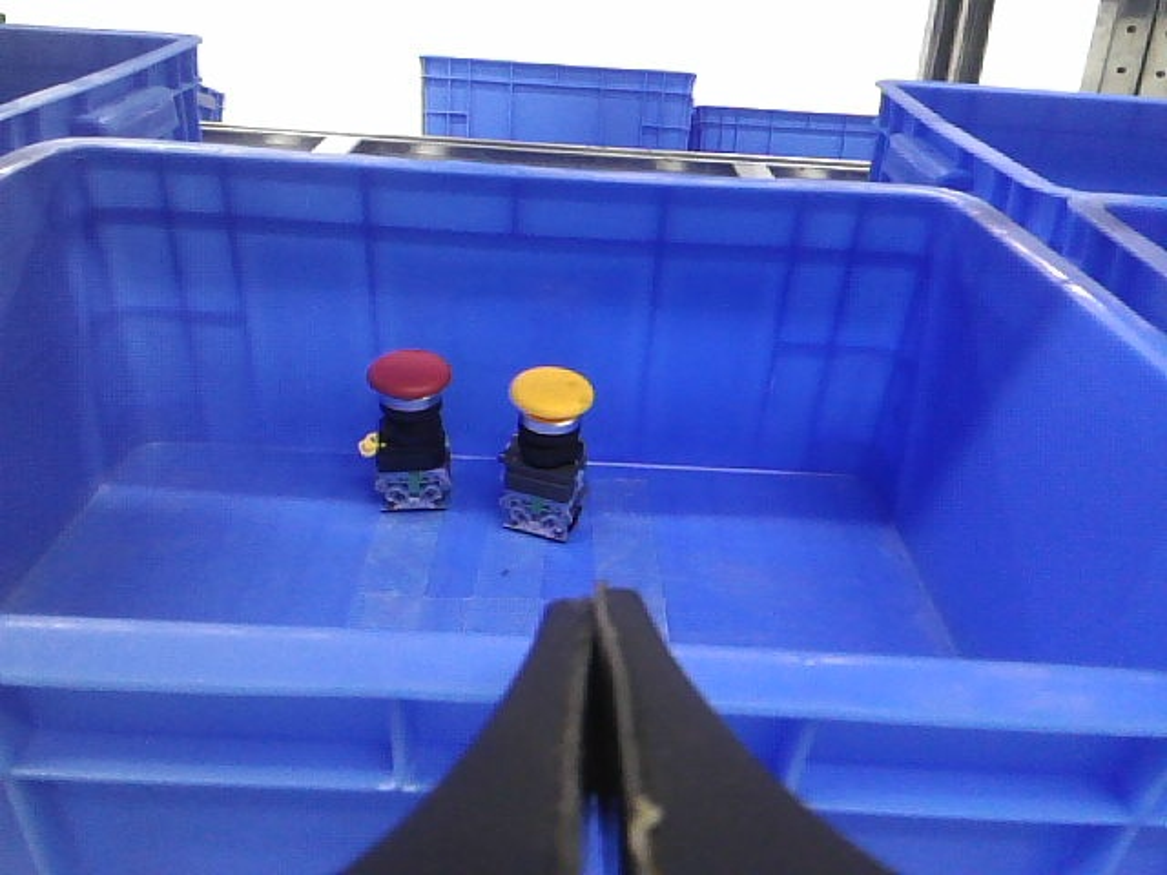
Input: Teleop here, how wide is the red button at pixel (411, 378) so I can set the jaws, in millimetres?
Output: 38
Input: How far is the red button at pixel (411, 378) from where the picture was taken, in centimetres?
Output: 40.5
